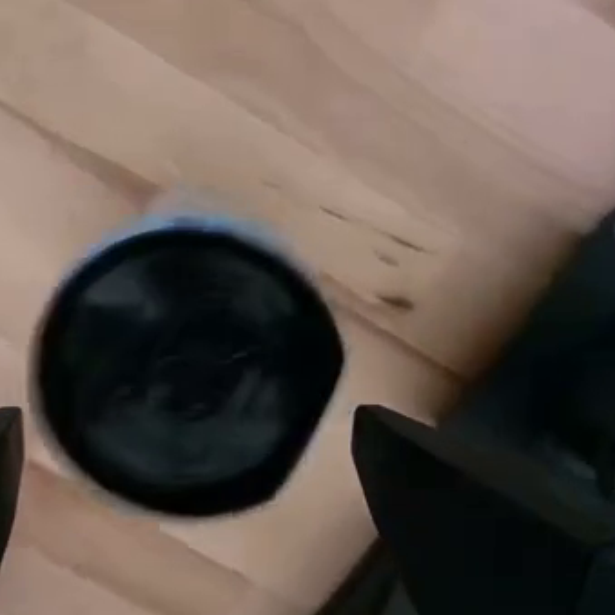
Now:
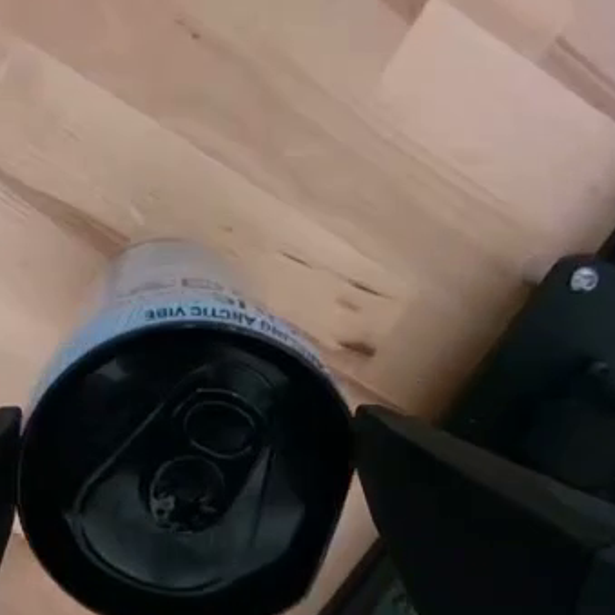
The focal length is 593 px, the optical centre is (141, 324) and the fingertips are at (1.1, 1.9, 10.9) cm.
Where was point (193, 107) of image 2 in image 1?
[236, 67]
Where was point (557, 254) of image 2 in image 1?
[609, 206]
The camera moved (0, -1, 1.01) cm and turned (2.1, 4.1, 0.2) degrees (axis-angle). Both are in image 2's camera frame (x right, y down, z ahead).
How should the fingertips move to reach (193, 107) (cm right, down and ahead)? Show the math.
In image 1: (236, 67)
Lens distortion: small, but the parallax is too slight for a reliable depth
Depth ≈ 23.1 cm
Right of the camera = (x − centre x) × depth / focal length = (193 − 141) × 23.1 / 593 = 2.0 cm
Down from the camera = (y − centre y) × depth / focal length = (107 − 324) × 23.1 / 593 = -8.5 cm
From the fingertips = (right, down, depth) − fingertips = (2.0, -8.5, 23.1) − (1.1, 1.9, 10.9) = (0.9, -10.4, 12.2) cm
If I closed now, would that point be between the fingertips? no
